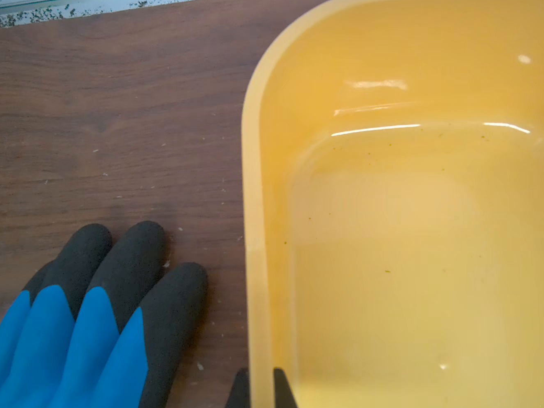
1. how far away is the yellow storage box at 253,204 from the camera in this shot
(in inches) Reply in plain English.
Depth: 3.3 inches.
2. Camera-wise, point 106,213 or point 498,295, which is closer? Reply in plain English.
Point 498,295 is closer to the camera.
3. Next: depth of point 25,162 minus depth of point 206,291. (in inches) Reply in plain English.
Point 25,162 sits 1.7 inches further back.
